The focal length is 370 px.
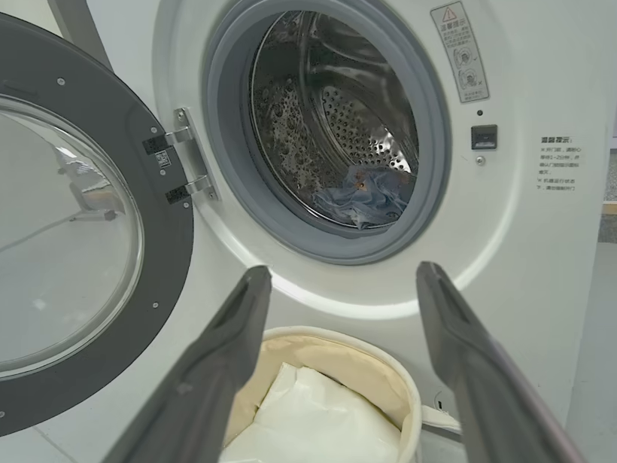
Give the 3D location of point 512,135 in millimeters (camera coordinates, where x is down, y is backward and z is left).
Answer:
(-86, -313, -181)

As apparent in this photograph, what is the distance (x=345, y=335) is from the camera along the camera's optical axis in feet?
1.765

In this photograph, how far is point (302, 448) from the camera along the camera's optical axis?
529mm

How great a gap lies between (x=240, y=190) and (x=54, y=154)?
22.5cm

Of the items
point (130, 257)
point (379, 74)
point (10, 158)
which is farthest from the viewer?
point (379, 74)

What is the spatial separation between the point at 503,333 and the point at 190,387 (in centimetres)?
41.6

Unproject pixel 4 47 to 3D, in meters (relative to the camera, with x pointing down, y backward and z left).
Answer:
(-0.190, -0.390, 0.313)

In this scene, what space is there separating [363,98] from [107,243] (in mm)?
529

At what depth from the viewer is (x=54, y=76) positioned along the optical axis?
42.4 cm

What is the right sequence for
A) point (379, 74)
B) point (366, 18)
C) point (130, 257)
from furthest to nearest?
1. point (379, 74)
2. point (130, 257)
3. point (366, 18)

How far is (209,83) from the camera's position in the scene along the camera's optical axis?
1.603 ft

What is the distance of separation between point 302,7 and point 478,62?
7.24 inches

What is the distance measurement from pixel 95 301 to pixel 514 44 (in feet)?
1.815

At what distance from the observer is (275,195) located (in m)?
0.601

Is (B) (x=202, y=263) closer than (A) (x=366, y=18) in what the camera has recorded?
No

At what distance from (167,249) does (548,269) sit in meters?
0.487

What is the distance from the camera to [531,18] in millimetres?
255

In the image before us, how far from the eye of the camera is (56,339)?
1.609 feet

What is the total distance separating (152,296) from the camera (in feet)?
1.822

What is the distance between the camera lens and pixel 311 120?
822 mm

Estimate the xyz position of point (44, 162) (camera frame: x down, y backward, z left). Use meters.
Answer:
(-0.078, -0.436, 0.297)

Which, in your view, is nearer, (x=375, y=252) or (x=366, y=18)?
(x=366, y=18)

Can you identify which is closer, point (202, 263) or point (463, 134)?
point (463, 134)
